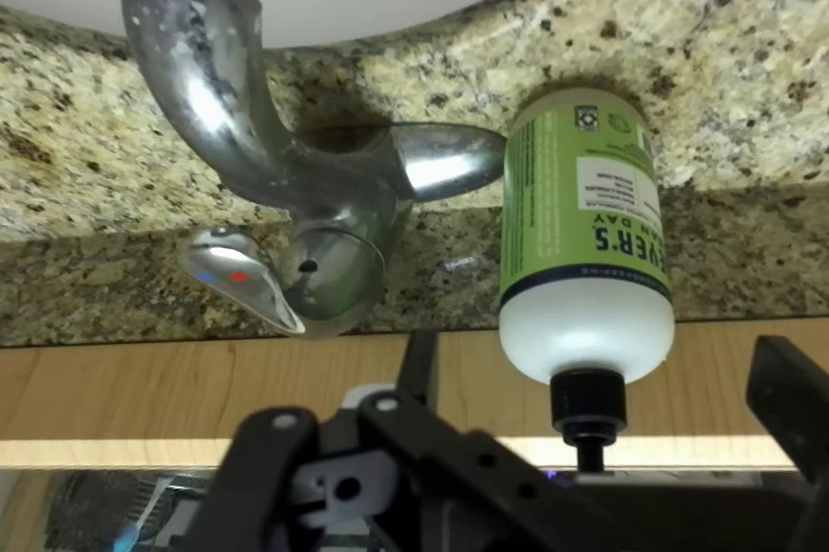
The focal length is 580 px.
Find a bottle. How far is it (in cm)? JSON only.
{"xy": [585, 287], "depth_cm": 20.6}
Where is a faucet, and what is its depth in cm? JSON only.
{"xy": [345, 175], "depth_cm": 25.1}
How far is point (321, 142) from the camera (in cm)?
28.9
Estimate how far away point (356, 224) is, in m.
0.265
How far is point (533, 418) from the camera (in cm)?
27.1
